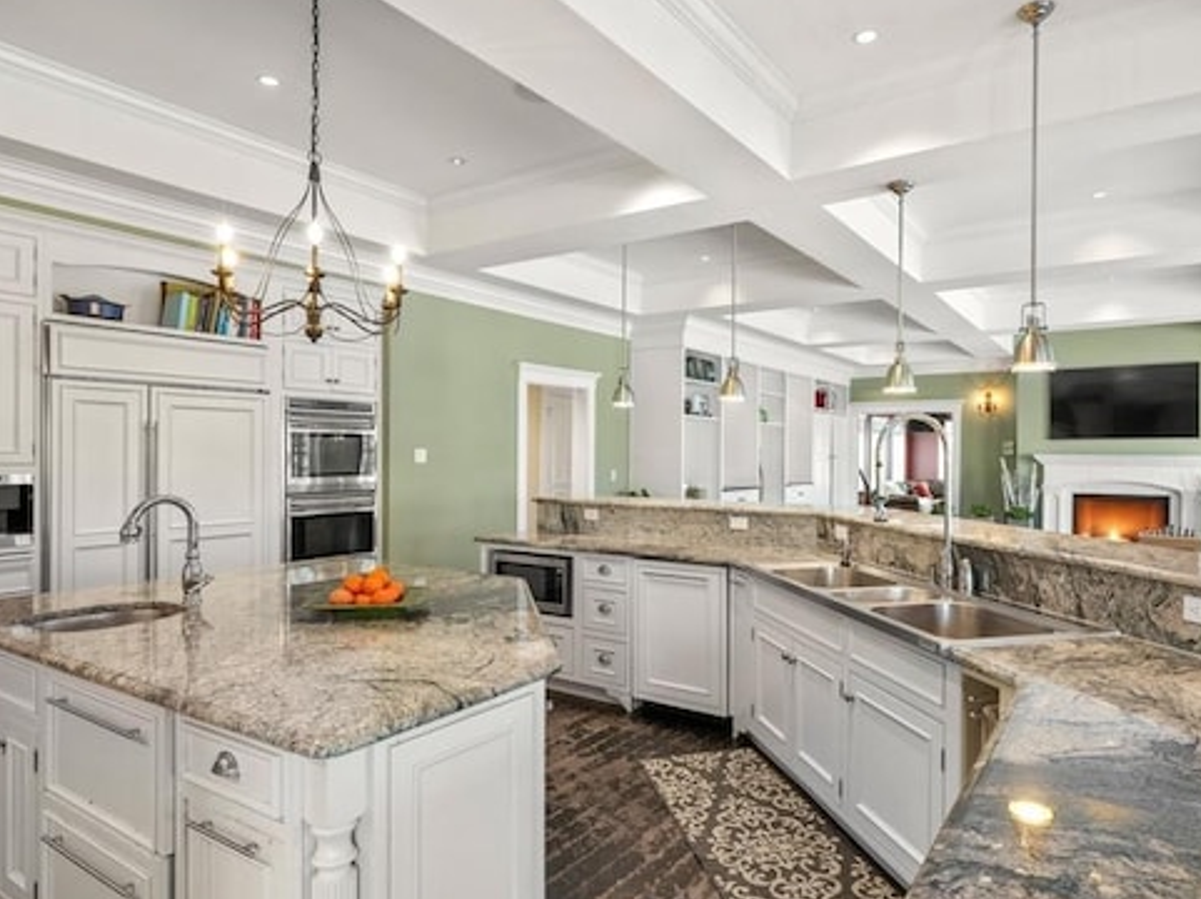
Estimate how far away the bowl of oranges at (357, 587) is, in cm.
225.0
